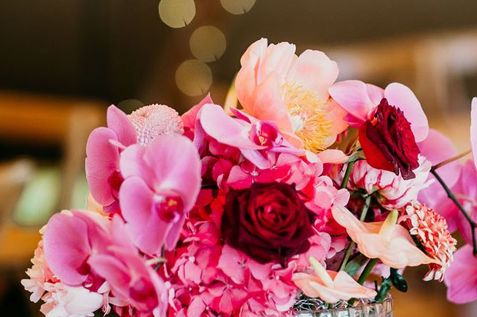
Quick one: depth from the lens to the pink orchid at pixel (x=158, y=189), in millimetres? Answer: 946 mm
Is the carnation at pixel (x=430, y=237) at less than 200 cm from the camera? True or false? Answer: True
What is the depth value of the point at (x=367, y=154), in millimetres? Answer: 988 mm
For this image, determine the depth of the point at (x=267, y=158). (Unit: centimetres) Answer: 98 cm
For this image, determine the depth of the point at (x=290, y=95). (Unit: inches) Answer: 40 in
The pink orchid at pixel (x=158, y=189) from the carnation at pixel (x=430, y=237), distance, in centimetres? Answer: 19 cm
